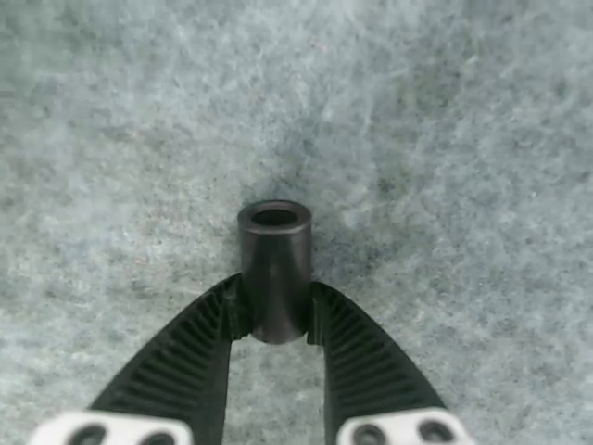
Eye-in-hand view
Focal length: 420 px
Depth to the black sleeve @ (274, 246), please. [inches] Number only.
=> 4.0
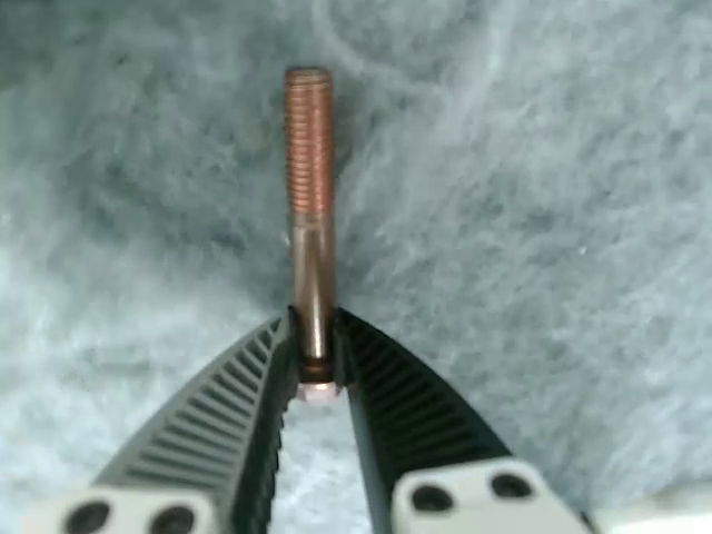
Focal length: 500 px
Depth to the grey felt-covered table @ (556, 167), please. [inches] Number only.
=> 4.4
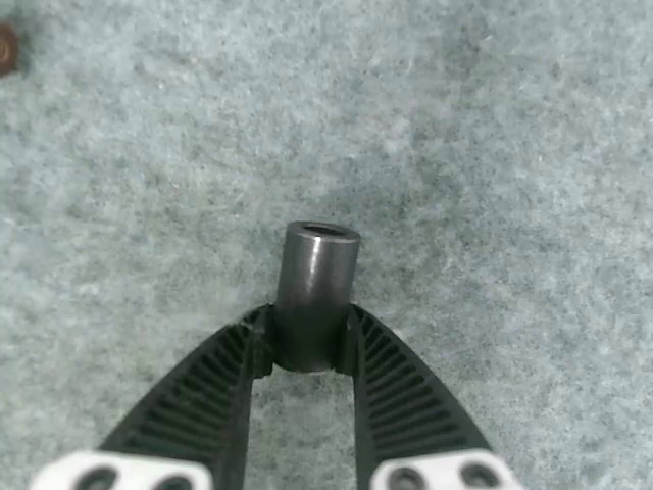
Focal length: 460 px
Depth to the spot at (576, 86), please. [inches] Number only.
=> 6.0
